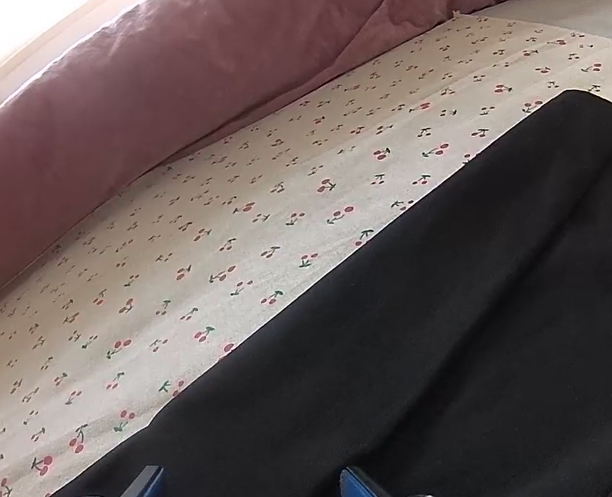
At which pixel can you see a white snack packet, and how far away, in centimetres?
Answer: Not found.
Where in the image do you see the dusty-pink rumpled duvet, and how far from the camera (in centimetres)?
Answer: x=85, y=153, 48.5 cm
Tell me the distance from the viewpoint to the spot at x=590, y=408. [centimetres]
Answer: 11.6
